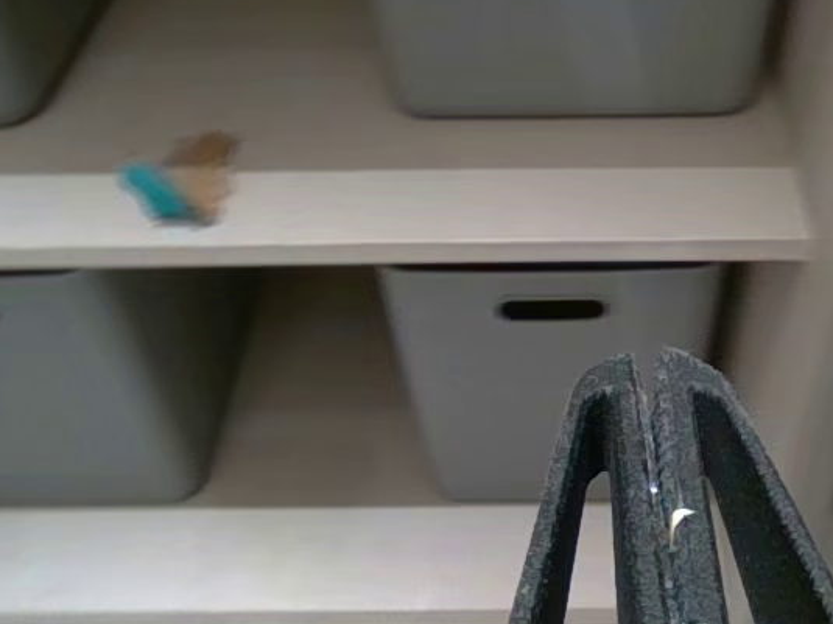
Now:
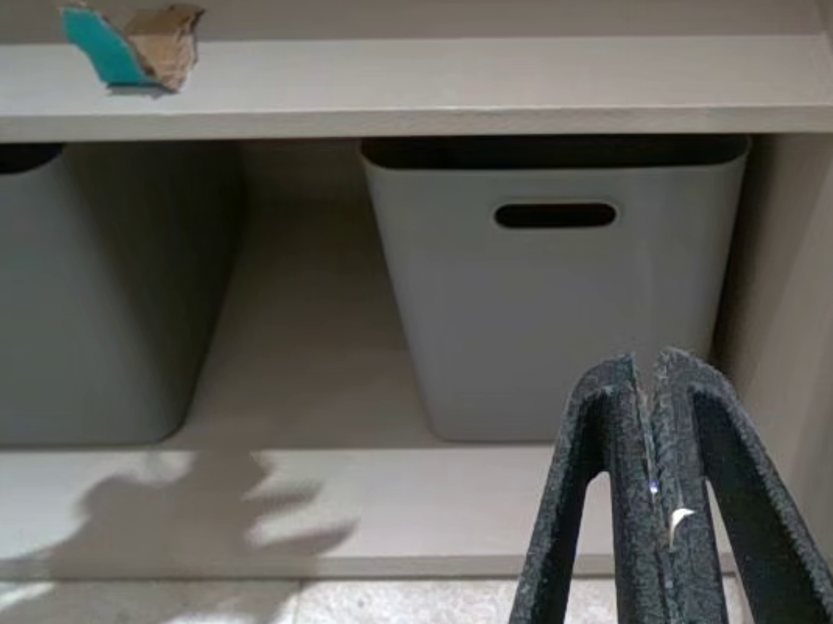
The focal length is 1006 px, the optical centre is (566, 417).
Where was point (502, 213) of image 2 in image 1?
[505, 308]
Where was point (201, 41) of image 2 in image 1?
[236, 171]
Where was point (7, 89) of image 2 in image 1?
[63, 219]
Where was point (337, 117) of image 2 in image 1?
[357, 247]
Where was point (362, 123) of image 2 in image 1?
[383, 252]
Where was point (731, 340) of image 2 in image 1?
hidden
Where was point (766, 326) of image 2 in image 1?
[744, 407]
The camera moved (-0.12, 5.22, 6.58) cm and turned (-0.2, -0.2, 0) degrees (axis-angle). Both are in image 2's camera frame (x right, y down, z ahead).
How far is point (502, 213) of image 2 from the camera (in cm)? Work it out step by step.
In image 1: (505, 308)
Lens distortion: small
With the camera's turn undone = (505, 308) rotated by (0.2, 0.2, 0) degrees = (509, 304)
Shift in y = 304 - 213 = 91 px
Pixels from centre = 304 - 417 = -113 px
Depth = (focal length * move down - pixels from centre * move ahead) / shift = (1006 * 5.22 - (-113) * 6.58) / 91 = (5251.32 - (-743.54)) / 91 = 5994.86 / 91 = 65.9 cm
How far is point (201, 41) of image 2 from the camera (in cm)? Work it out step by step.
In image 1: (236, 171)
Lens distortion: small
With the camera's turn undone = (236, 171) rotated by (0.2, 0.2, 0) degrees = (240, 168)
Shift in y = 168 - 41 = 127 px
Pixels from centre = 168 - 417 = -249 px
Depth = (focal length * move down - pixels from centre * move ahead) / shift = (1006 * 5.22 - (-249) * 6.58) / 127 = (5251.32 - (-1638.42)) / 127 = 6889.74 / 127 = 54.2 cm
